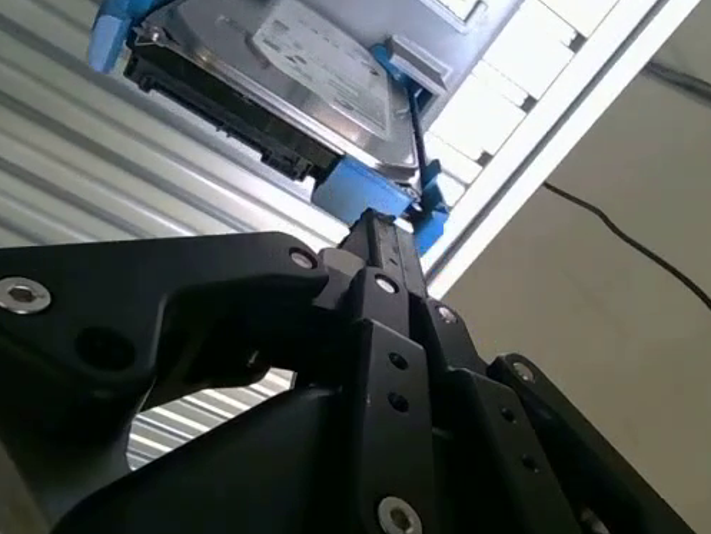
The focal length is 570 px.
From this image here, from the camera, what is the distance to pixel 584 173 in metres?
1.216

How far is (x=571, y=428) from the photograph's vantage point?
10.2 centimetres

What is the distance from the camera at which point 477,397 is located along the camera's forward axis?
0.310ft

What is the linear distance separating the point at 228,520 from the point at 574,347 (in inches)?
60.83

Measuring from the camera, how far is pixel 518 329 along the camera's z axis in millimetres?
1452

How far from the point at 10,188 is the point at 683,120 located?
4.017 ft

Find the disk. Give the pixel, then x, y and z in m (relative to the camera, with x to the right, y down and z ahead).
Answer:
[292,60], at (-0.022, -0.073, 0.201)

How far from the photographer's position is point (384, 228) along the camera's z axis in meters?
0.154

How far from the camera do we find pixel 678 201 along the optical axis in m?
1.250

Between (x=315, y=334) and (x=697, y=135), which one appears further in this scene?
(x=697, y=135)

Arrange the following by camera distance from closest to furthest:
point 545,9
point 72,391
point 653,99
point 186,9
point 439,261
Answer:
point 72,391
point 186,9
point 545,9
point 439,261
point 653,99

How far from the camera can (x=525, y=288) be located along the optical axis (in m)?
1.381

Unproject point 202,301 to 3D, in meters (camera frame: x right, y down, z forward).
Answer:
(-0.025, 0.006, 0.093)

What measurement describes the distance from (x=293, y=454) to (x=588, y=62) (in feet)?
0.990

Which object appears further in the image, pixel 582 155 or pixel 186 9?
pixel 582 155

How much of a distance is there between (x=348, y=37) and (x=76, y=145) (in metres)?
0.174

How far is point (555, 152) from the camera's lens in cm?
33.6

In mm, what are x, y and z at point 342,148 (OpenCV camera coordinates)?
(-4, -37, 175)
